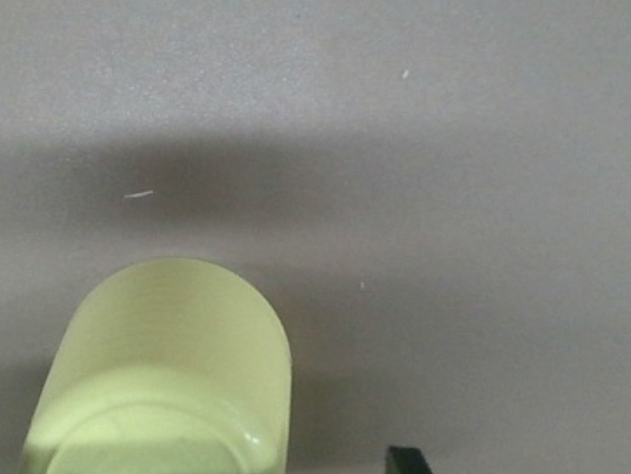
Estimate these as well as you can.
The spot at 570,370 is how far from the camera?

About 9.4in.

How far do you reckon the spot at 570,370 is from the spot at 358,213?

About 3.6in.

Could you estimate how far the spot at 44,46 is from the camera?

About 7.9in.

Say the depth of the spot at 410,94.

About 8.6in.

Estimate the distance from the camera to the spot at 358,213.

About 8.7in.

